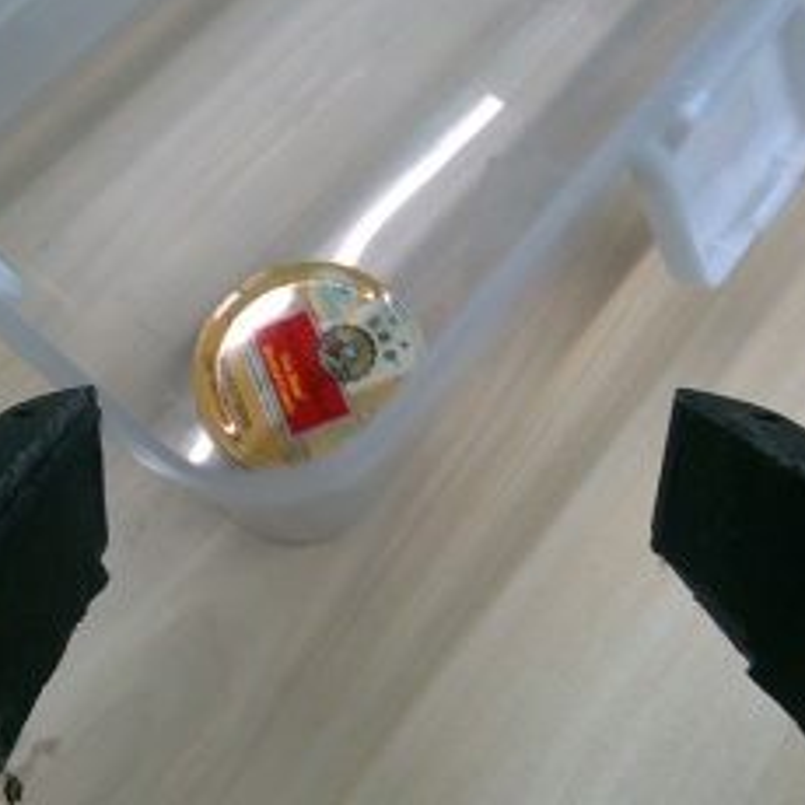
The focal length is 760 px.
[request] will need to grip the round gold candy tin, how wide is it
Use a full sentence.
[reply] The width of the round gold candy tin is 7 cm.
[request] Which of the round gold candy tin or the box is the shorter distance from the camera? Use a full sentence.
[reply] Looking at the round gold candy tin and the box, the camera sits closer to the round gold candy tin.
